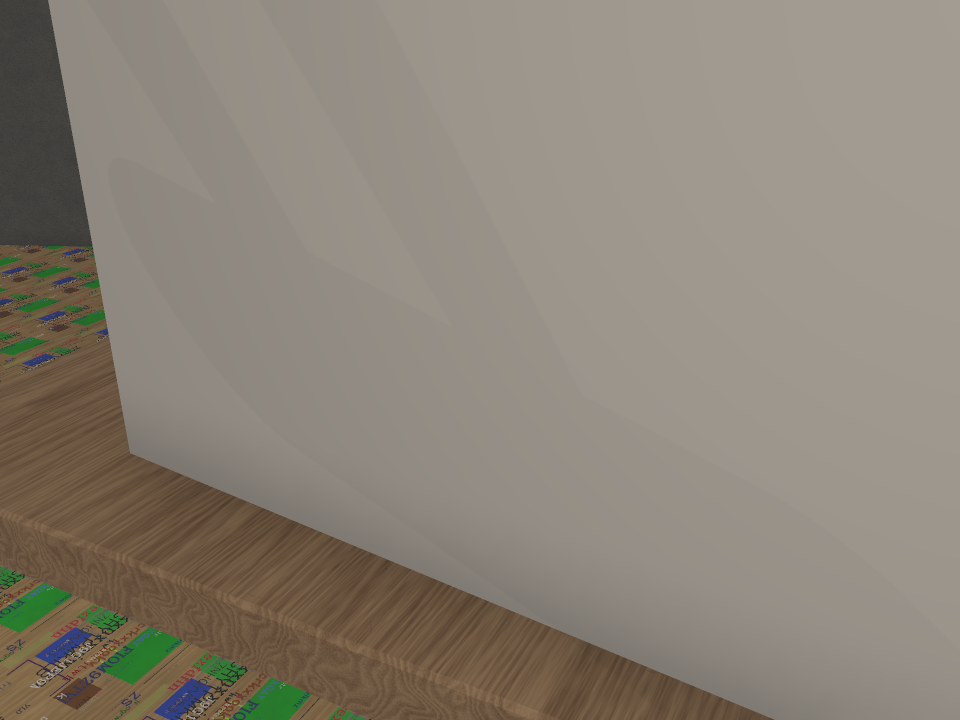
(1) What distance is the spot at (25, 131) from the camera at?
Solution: It's about 122.2 in away.
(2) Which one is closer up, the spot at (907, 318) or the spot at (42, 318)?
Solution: It looks like the spot at (907, 318) is nearer.
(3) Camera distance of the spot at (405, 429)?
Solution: Around 11.8 in.
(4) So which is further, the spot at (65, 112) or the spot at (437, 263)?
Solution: Looks like the spot at (65, 112).
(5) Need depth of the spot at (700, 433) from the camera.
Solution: It's 9.4 in away.
